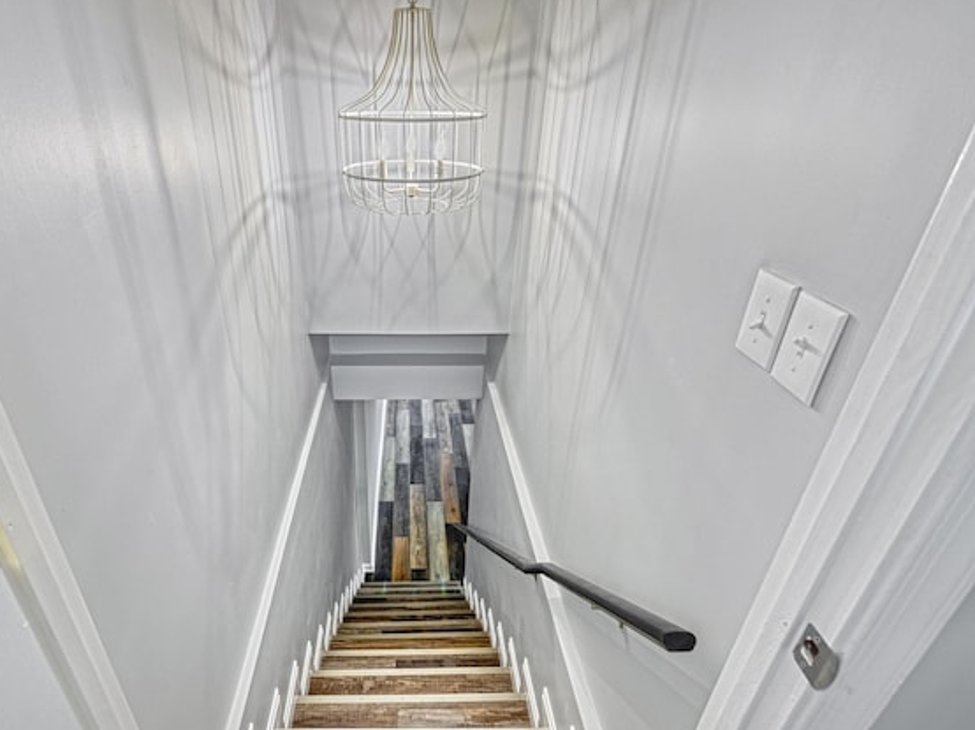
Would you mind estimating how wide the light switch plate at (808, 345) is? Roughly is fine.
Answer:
6 cm.
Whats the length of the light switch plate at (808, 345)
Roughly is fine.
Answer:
11 cm.
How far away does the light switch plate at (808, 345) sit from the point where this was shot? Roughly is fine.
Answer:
84 cm.
